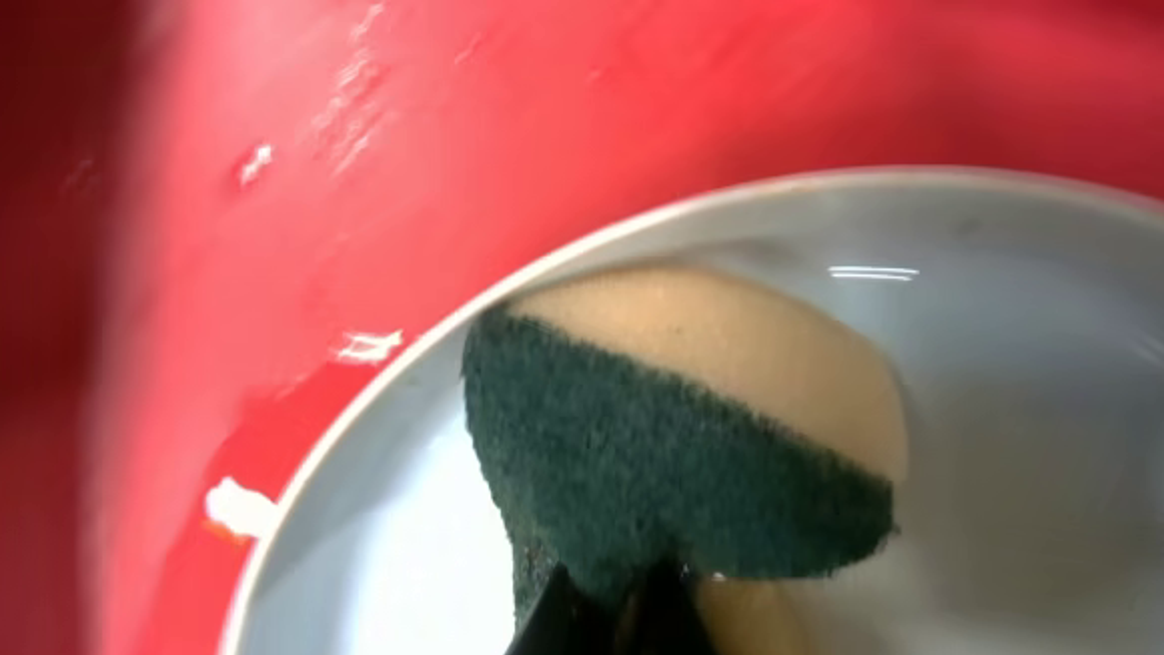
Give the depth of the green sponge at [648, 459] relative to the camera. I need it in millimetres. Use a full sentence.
From the lens, the green sponge at [648, 459] is about 88 mm away.
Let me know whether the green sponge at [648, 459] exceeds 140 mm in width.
No.
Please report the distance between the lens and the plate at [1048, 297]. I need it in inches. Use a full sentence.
From where the picture was taken, the plate at [1048, 297] is about 3.5 in away.
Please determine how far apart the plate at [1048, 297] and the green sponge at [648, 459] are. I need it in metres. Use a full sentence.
From the plate at [1048, 297] to the green sponge at [648, 459] it is 0.059 m.
